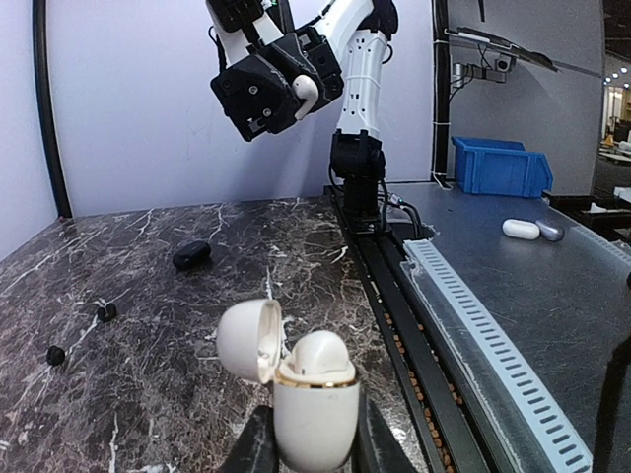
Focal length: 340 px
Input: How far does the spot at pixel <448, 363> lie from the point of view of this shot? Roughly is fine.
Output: roughly 27 cm
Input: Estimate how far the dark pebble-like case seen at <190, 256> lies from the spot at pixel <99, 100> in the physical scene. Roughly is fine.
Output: roughly 57 cm
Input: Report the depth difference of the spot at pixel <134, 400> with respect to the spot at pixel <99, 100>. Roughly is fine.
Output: roughly -45 cm
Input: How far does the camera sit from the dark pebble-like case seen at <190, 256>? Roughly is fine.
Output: roughly 46 cm
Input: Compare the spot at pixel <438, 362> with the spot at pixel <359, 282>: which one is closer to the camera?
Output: the spot at pixel <438, 362>
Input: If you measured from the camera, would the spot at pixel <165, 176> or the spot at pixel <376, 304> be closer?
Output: the spot at pixel <376, 304>
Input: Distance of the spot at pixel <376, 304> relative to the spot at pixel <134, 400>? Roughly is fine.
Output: roughly 27 cm
